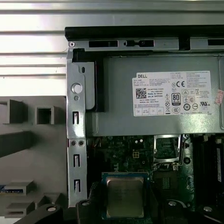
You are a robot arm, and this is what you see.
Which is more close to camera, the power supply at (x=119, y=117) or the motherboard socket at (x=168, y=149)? The power supply
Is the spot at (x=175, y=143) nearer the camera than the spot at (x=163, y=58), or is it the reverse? The spot at (x=163, y=58)
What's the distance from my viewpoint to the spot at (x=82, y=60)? 175 mm
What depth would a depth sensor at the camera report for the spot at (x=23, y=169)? 333 mm
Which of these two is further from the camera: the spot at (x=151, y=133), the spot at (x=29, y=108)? The spot at (x=29, y=108)
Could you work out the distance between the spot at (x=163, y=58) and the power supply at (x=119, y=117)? 71 mm
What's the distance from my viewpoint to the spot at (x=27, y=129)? 336 mm
